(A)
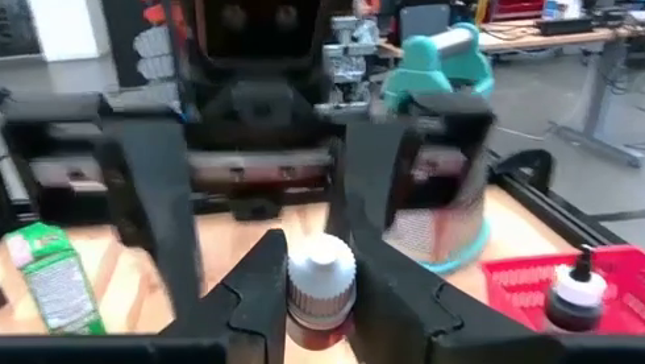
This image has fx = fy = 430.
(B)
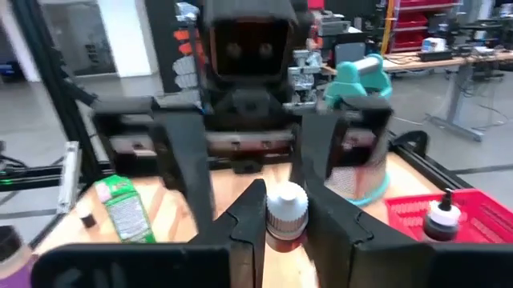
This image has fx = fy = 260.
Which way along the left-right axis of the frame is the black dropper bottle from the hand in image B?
Right
